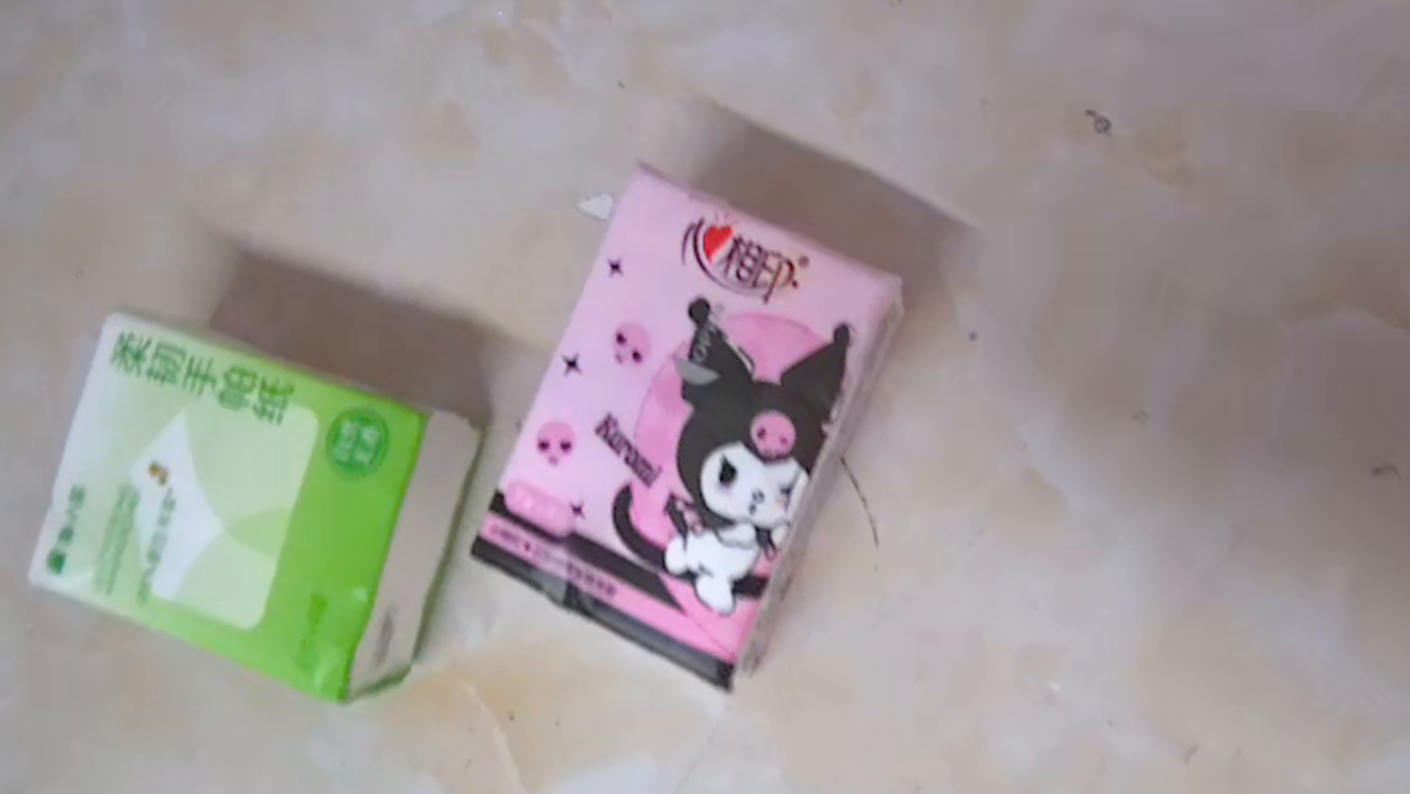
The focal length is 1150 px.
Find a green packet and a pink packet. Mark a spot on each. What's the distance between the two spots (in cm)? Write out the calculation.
Green packet: pixel (253, 506), depth ~ 21.3 cm
Pink packet: pixel (695, 429), depth ~ 19.6 cm
Difference in the image plane ~ 8.4 cm
Depth difference = 21.3 - 19.6 = 1.7 cm
Straight-line distance = sqrt(difference in the image plane**2 + depth difference**2) = sqrt(8.4**2 + 1.7**2) = 8.6 cm
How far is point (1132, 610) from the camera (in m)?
0.20
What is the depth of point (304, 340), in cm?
24.6
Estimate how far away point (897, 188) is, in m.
0.22
